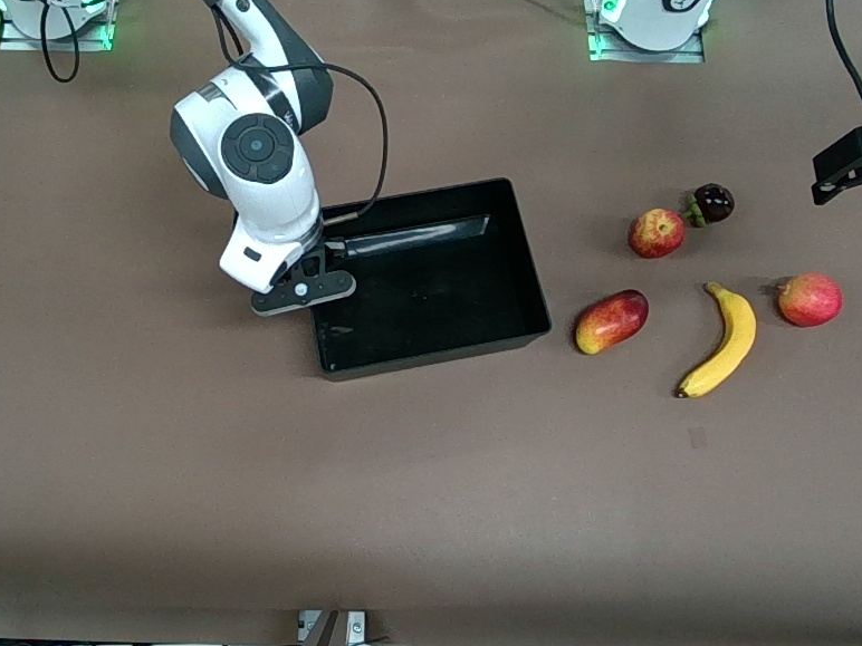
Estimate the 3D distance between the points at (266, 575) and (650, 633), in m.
0.514
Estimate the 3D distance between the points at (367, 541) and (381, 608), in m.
0.086
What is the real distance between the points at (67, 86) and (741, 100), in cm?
113.7
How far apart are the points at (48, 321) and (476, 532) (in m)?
0.698
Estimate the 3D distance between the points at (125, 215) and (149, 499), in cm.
44.4
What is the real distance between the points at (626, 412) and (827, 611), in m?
0.358
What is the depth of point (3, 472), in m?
1.028
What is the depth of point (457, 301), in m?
1.109
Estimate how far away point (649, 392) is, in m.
1.065
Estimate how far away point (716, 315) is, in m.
1.103
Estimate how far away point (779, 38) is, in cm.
126.8
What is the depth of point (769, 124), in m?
1.209
